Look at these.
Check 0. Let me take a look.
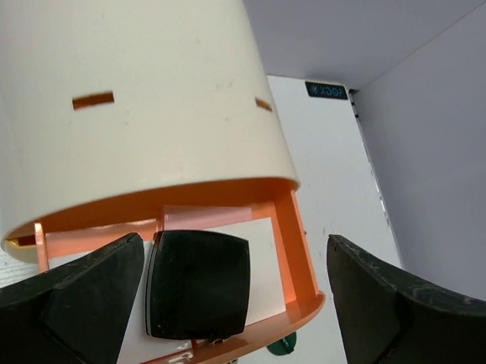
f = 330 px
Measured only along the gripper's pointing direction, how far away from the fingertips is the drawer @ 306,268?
5.0 centimetres

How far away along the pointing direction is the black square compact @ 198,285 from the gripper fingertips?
0.8 centimetres

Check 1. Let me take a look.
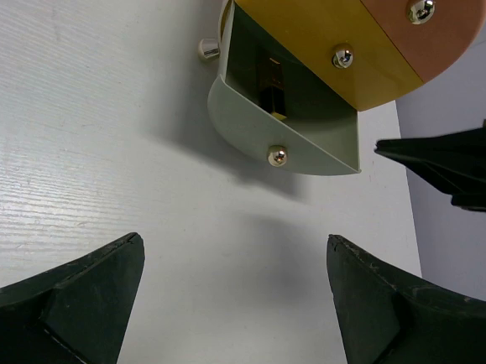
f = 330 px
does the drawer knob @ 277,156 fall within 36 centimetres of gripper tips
yep

